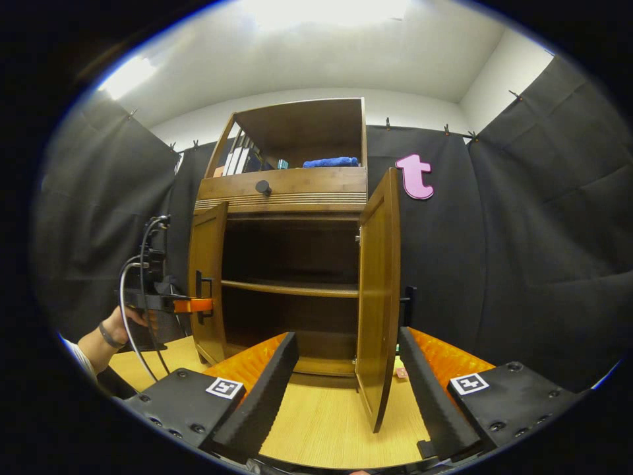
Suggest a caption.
Two grippers work in front of a wooden cabinet with its doors open.
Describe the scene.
A wooden cabinet with both lower doors open stands on a light wooden surface, its lower shelves looking empty. Books and a blue cloth-like item sit in the open top section, and a pink letter t hangs on the dark curtain to the right. Gripper jaws with orange parts reach in from the bottom, and a person's hand holds another gripper device at the left.
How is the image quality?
Fairly clear, with fisheye distortion, dark corners and bright ceiling lights.
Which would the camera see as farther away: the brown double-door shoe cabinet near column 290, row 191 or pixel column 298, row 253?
pixel column 298, row 253
